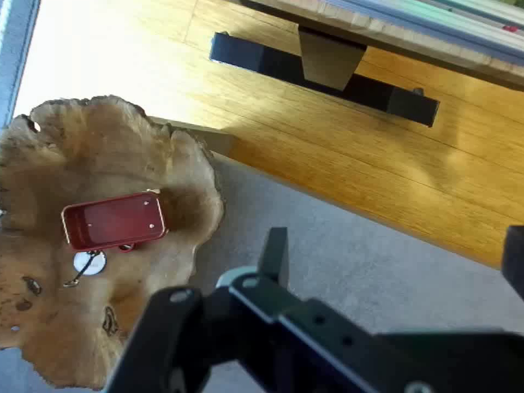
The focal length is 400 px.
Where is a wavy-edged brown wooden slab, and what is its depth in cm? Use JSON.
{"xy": [153, 267], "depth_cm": 40.6}
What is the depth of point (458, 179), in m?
1.201
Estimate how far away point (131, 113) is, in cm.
35.6
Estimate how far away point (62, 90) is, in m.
1.169
